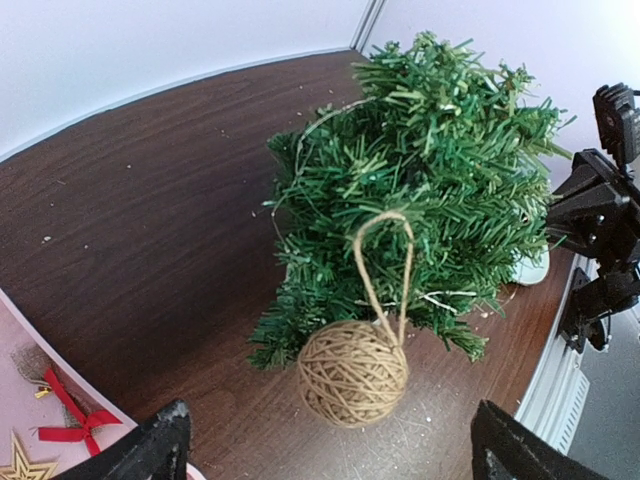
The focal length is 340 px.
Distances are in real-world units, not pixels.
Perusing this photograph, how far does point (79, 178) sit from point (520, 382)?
635 mm

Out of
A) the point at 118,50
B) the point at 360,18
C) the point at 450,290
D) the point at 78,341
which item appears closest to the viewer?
the point at 450,290

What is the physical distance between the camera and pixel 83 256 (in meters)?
0.295

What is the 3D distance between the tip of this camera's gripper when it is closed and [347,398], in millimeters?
43

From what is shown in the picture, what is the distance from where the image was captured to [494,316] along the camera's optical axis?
0.428 m

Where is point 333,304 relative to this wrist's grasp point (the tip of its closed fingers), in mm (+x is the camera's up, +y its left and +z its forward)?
(26, -1, 75)

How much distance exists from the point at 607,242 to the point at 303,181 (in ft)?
0.813

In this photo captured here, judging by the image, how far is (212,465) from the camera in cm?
24.2

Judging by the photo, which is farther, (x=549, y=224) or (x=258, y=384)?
(x=258, y=384)

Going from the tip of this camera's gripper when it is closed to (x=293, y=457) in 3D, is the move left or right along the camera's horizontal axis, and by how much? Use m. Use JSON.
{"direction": "left", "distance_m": 0.033}

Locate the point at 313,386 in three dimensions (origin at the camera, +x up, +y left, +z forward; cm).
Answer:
(-6.0, 0.7, 14.1)

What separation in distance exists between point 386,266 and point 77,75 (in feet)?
1.658

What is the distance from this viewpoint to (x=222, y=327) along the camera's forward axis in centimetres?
31.2

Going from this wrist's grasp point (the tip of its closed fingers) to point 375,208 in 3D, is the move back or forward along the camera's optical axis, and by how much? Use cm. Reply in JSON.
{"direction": "forward", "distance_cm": 4.1}

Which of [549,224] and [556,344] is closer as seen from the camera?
[549,224]

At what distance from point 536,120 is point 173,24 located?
0.519 metres

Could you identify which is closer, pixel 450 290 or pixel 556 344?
pixel 450 290

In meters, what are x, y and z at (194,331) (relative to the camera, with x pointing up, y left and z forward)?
(-0.078, 0.129, 0.301)

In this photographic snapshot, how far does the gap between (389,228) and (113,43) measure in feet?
1.622

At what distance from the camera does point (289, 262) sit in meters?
0.173

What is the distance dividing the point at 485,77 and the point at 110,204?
1.271ft

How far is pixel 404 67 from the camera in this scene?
14.1cm

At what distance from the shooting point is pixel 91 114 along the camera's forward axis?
0.391m

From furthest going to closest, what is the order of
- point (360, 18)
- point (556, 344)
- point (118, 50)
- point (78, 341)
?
point (360, 18) > point (556, 344) > point (118, 50) > point (78, 341)

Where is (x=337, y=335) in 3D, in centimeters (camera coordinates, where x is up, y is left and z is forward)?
(-3.9, -0.4, 15.1)

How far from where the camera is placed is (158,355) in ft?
0.908

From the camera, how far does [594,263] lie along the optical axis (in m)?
0.607
